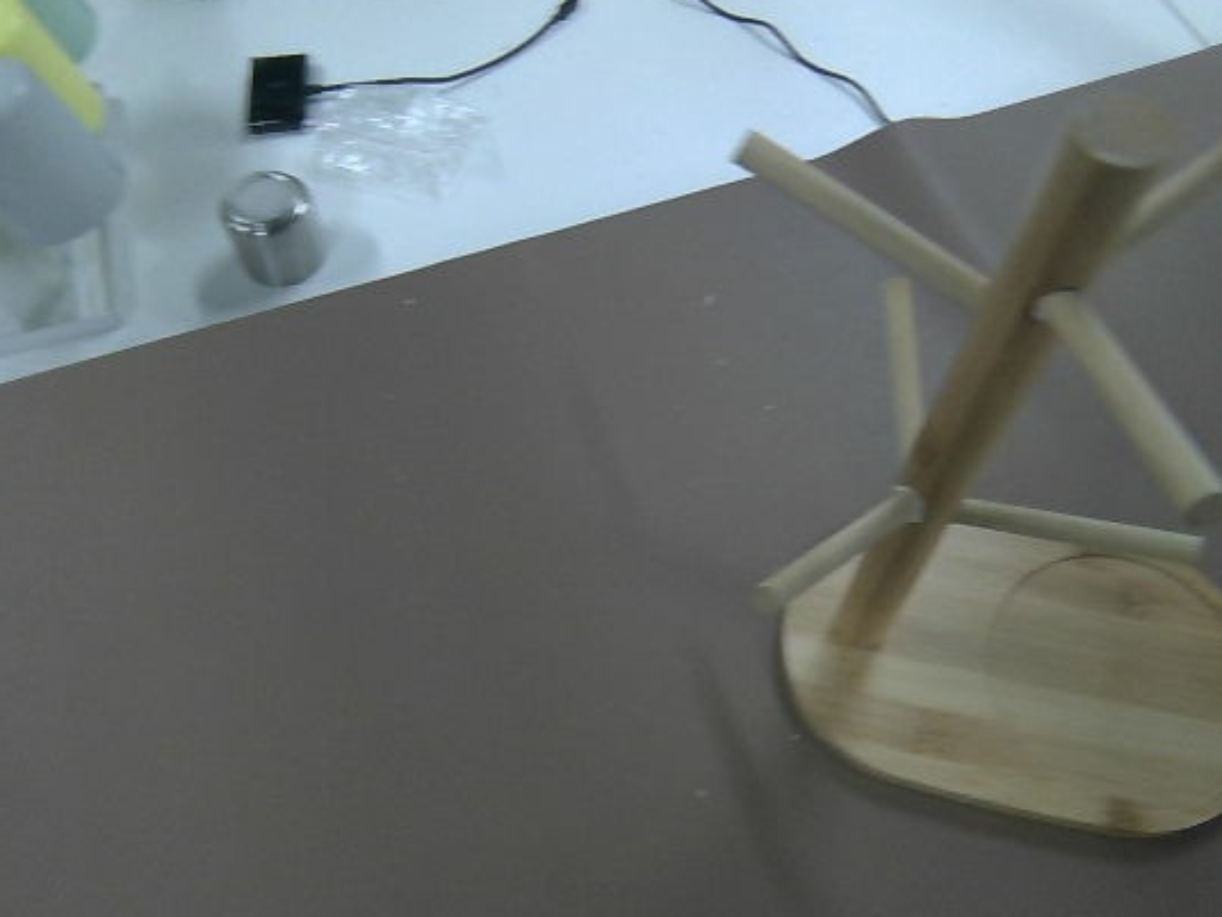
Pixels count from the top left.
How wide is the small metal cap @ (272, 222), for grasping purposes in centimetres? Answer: 5.8 centimeters.
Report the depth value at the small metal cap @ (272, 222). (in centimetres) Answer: 67.3 centimeters.
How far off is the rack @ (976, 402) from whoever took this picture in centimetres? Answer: 31.6 centimeters.
